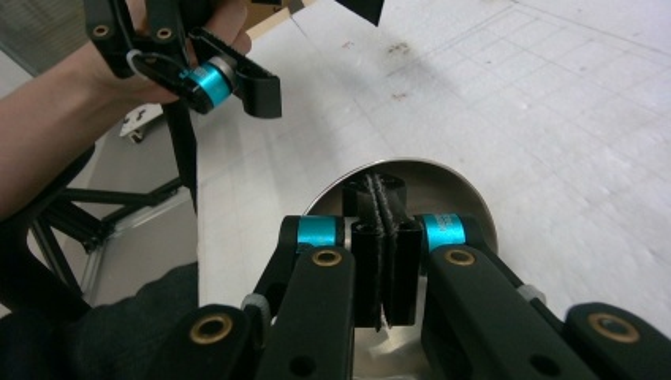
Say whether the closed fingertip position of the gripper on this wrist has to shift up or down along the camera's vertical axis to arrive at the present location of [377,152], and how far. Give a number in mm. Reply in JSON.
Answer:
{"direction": "up", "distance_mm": 26}

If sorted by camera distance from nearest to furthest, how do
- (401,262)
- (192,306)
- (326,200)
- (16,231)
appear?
1. (401,262)
2. (326,200)
3. (192,306)
4. (16,231)

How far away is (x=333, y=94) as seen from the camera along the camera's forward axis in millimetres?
243

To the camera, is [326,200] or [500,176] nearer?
[326,200]

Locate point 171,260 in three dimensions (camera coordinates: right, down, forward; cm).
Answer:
(-58.6, 25.5, 122.4)

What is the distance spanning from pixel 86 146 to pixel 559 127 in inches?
12.92

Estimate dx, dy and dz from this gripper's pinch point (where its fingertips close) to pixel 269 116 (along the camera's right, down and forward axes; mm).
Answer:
(-35, -36, 25)

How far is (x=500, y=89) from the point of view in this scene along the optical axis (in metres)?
0.181

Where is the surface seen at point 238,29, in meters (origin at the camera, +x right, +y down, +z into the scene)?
(-0.055, -0.089, 0.191)

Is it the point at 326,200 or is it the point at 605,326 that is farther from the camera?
the point at 326,200

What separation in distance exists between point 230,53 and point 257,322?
0.106 meters

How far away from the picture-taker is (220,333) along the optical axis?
0.175ft

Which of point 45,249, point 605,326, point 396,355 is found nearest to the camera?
point 605,326

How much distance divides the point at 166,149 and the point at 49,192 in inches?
64.58

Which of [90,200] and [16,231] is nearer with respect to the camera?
[16,231]

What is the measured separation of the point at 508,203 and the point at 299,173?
112 mm

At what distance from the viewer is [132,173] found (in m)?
1.797

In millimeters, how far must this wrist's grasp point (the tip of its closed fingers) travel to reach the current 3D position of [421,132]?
89

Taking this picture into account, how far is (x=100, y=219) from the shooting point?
1499 millimetres

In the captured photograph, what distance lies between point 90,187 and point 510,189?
2.252 metres

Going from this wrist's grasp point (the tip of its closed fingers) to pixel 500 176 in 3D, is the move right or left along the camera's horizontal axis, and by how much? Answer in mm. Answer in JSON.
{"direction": "right", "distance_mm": 62}

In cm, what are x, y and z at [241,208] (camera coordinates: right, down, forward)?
(-5.6, 1.1, 20.4)

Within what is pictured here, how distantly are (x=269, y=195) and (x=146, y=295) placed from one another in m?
0.159

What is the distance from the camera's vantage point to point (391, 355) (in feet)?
0.320

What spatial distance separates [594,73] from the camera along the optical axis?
0.535ft

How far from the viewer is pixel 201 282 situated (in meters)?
0.179

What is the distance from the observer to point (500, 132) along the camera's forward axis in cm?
16.3
